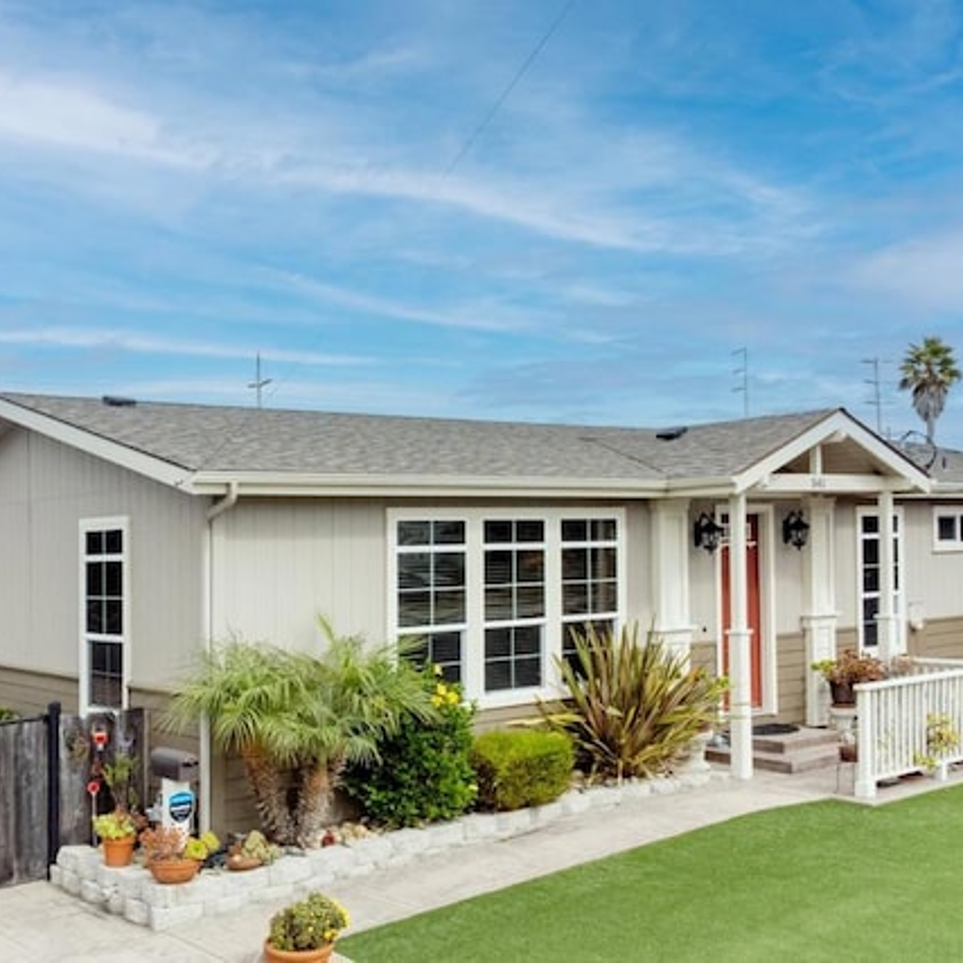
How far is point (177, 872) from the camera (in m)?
7.078
